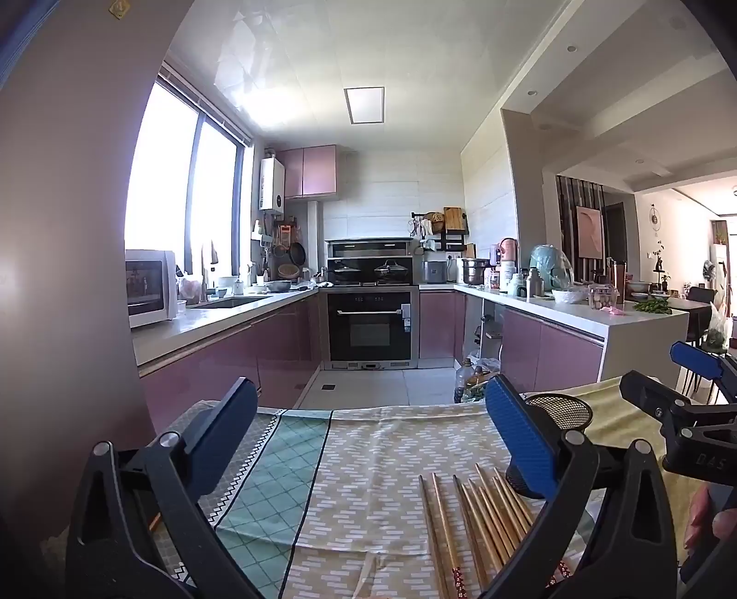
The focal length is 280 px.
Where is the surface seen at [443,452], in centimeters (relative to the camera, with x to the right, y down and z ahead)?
(9.9, 20.9, 33.6)

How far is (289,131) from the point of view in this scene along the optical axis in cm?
230.5

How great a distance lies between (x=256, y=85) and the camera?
148.9 cm

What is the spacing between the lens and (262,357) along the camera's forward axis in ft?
4.234

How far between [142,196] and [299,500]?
163.3 cm

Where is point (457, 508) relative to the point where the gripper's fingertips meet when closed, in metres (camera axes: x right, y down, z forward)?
(0.092, 0.187, 0.098)

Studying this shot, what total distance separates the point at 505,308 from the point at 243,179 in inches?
94.61

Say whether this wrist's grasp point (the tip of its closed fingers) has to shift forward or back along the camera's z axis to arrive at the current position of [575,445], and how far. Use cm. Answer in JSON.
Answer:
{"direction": "back", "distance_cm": 7.5}

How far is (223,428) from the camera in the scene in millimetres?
77

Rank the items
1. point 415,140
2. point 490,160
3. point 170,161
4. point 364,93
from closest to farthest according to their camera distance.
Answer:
point 170,161 < point 364,93 < point 490,160 < point 415,140

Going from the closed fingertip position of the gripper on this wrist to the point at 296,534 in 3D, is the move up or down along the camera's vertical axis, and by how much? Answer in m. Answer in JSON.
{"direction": "down", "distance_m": 0.193}

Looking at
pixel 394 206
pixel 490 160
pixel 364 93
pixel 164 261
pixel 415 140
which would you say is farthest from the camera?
pixel 394 206

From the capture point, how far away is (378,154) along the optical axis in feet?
9.744

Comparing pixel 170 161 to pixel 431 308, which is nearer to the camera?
pixel 170 161

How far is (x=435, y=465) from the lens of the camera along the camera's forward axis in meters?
0.310

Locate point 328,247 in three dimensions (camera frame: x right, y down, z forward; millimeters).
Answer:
(-456, -547, 3006)

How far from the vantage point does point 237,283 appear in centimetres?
201.8

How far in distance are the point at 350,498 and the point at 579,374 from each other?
88.3 cm

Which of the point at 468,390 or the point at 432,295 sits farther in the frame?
the point at 432,295

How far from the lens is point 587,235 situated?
115.78 inches

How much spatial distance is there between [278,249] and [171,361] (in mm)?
2361

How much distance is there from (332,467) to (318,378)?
88.45 inches

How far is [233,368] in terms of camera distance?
3.248ft

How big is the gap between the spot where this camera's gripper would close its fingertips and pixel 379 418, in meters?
0.340

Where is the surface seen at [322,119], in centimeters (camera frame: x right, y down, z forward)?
(-42.6, -159.3, 213.7)

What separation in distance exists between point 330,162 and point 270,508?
301.3 centimetres

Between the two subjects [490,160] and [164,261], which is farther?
[490,160]
